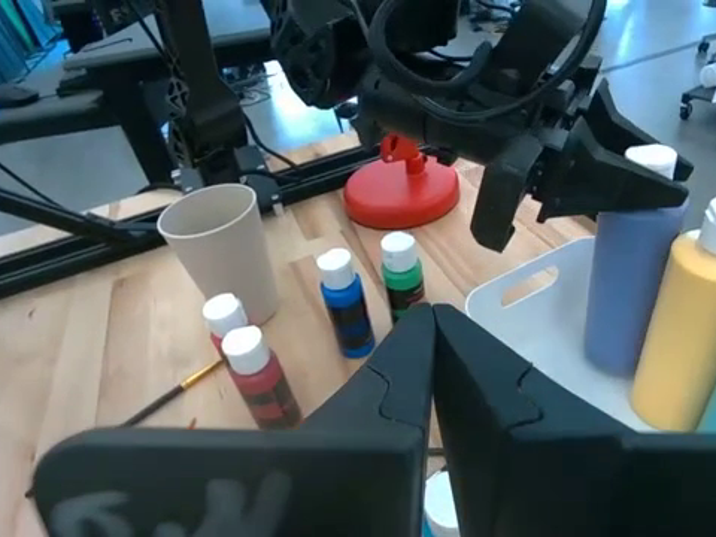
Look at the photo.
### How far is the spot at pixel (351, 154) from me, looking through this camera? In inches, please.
around 28.0in

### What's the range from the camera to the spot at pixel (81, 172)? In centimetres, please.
around 304.7cm

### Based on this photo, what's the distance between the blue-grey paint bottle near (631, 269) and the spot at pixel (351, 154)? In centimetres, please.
around 49.3cm

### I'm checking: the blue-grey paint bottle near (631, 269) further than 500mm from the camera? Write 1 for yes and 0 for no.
0

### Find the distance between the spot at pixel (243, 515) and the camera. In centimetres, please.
around 3.5cm

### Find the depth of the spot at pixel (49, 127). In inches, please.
around 41.5in

